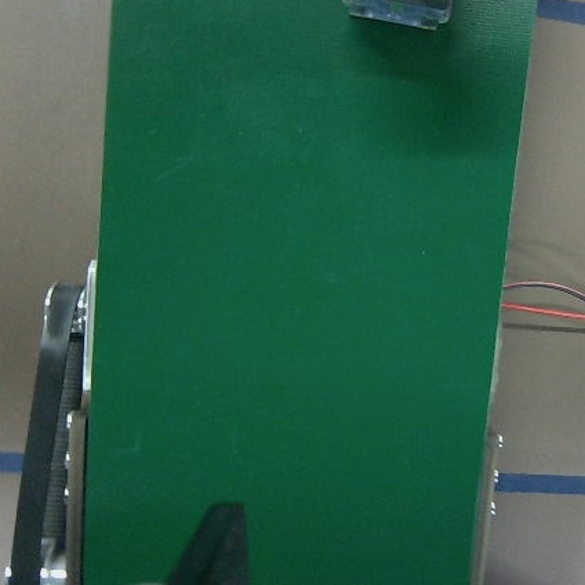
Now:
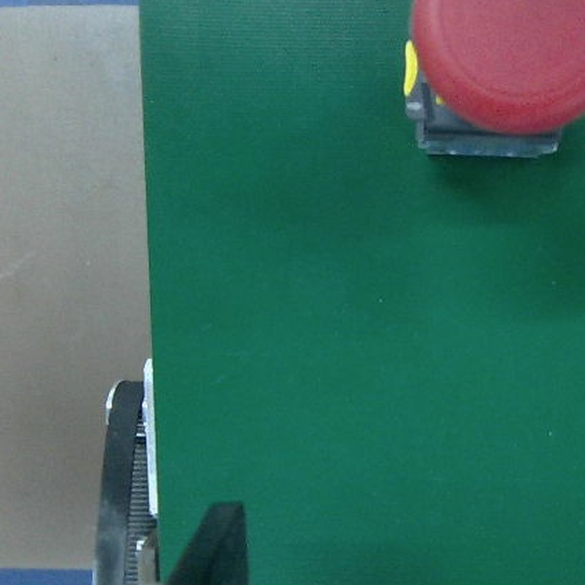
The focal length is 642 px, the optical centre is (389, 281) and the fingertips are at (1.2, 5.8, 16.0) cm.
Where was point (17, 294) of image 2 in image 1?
out of view
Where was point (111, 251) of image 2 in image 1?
[52, 169]
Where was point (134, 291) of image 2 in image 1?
[70, 209]
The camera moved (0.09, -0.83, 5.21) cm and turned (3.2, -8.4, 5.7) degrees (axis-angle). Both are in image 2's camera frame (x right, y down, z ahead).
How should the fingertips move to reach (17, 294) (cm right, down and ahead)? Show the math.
Same point in image 1: out of view, so can't triangulate
Depth ~ 25.9 cm
Right of the camera = (x - centre x) * depth / focal length = (17 - 389) * 25.9 / 642 = -15.0 cm
Down from the camera = (y - centre y) * depth / focal length = (294 - 281) * 25.9 / 642 = 0.5 cm
Offset = (right, down, depth) - fingertips = (-15.0, 0.5, 25.9) - (1.2, 5.8, 16.0) = (-16.2, -5.3, 9.9) cm
Is that point where the fingertips would close? no
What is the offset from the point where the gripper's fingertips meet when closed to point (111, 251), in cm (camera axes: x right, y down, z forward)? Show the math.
Same point in image 1: (52, 169)
Lens distortion: small
With the camera's turn undone = (52, 169) rotated by (-3.2, 8.4, -5.7) degrees = (159, 239)
Shift in x = 159 - 111 = 48 px
Pixels from centre = 159 - 389 = -230 px
Depth = (focal length * move right - pixels from centre * move ahead) / shift = (642 * 0.09 - (-230) * 5.21) / 48 = (57.78 - (-1198.3)) / 48 = 1256.08 / 48 = 26.2 cm
Right of the camera = (x - centre x) * depth / focal length = (111 - 389) * 26.2 / 642 = -11.3 cm
Down from the camera = (y - centre y) * depth / focal length = (251 - 281) * 26.2 / 642 = -1.2 cm
Offset = (right, down, depth) - fingertips = (-11.3, -1.2, 26.2) - (1.2, 5.8, 16.0) = (-12.5, -7.0, 10.2) cm
Is that point where the fingertips would close? no
